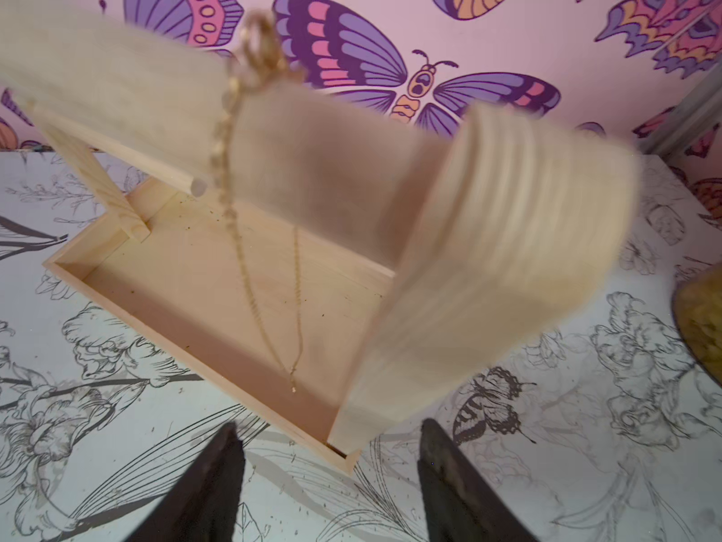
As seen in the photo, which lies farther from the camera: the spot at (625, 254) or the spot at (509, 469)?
spot at (625, 254)
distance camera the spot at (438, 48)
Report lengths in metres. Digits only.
0.361
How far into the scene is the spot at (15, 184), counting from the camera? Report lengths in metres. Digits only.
0.315
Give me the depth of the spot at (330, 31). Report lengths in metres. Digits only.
0.329
